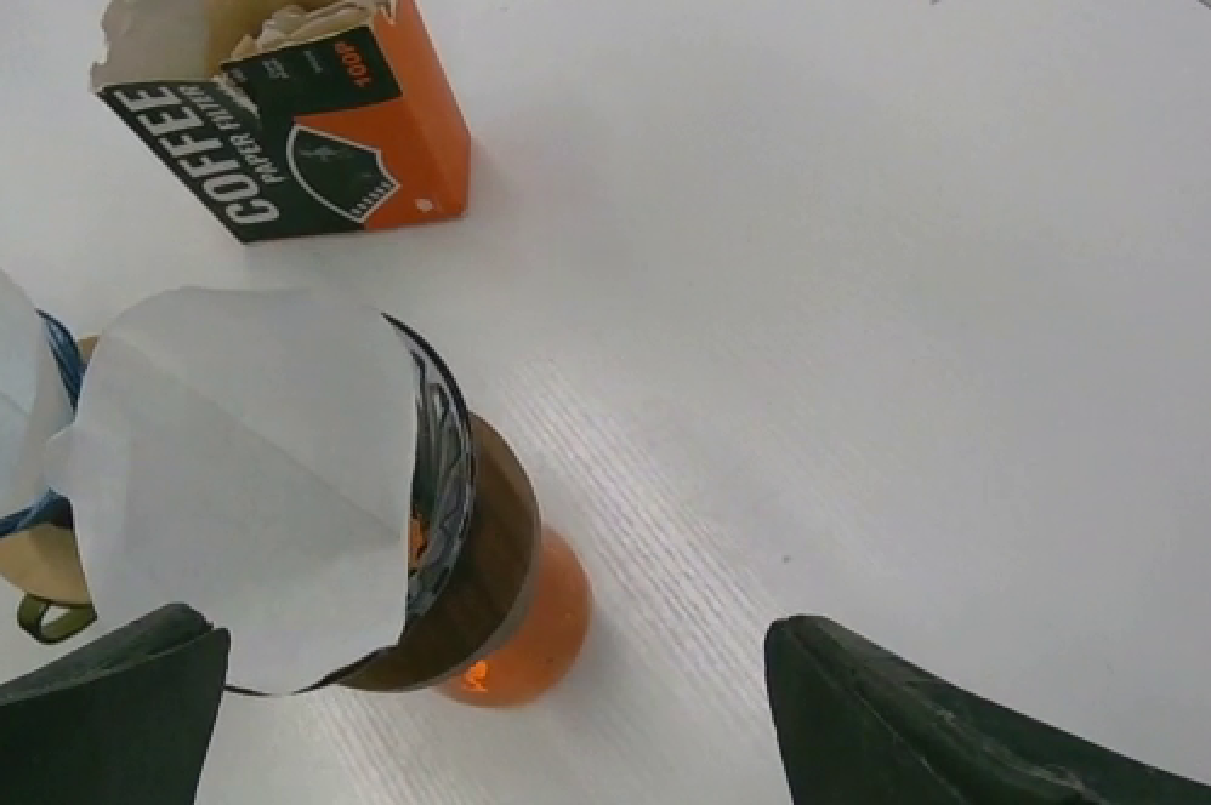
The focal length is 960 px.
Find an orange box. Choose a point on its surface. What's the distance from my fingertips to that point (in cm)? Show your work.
Where the fingertips would meet: pixel (492, 626), depth ~ 14.9 cm
Orange box: pixel (280, 76), depth ~ 41.0 cm
Ahead = object depth - fingertip depth = 41.0 - 14.9 = 26.1 cm
Right of the fingertips ~ -9.6 cm
Down from the fingertips ~ -20.5 cm
Total distance = sqrt(ahead**2 + right**2 + down**2) = sqrt(26.1**2 + (-9.6)**2 + (-20.5)**2) = 34.5 cm
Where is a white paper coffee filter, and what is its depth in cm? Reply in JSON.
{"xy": [231, 464], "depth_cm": 23.3}
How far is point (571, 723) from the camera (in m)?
0.420
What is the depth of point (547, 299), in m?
0.482
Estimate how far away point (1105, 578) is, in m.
0.383
